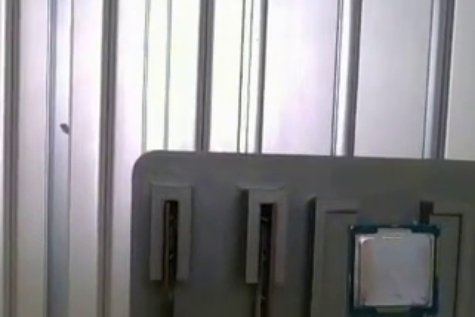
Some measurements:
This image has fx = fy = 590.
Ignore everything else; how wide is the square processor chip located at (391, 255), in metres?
0.034 metres
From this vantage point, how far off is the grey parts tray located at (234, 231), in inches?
9.4 inches
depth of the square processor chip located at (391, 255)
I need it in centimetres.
23.0 centimetres
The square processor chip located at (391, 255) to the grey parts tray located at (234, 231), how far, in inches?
2.5 inches
